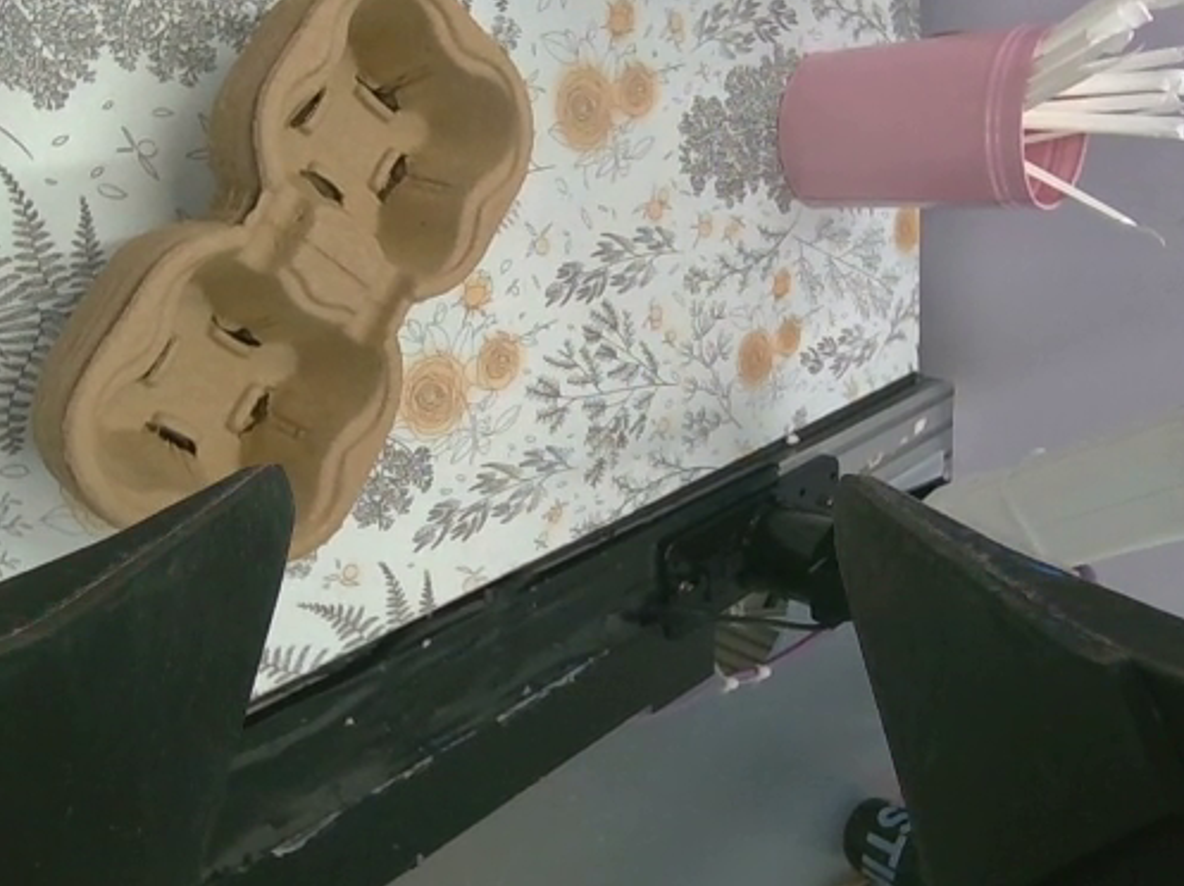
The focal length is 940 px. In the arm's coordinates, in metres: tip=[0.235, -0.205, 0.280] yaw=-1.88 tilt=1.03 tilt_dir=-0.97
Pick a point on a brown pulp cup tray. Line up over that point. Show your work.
Brown pulp cup tray: at (229, 346)
Going straight down, the gripper lands at: (122, 383)
Error right in the image ~ 0.052 m
Error up in the image ~ 0.006 m
Image right, in the arm's axes = (cos(yaw), sin(yaw)) = (cos(-1.88), sin(-1.88)) = (-0.304, -0.953)
Image up, in the arm's axes = (-sin(yaw), cos(yaw)) = (0.953, -0.304)
Move = error right * image right + error up * image up = 0.052 * (-0.304, -0.953) + 0.006 * (0.953, -0.304) = (-0.010, -0.051) m
Goal = tip + move = (0.235, -0.205) + (-0.010, -0.051) = (0.225, -0.256) m
Length of the move = sqrt((-0.010)**2 + (-0.051)**2) = 0.052 m
Lined up before moving (within 0.02 m)? 0.052 >= 0.02, so no
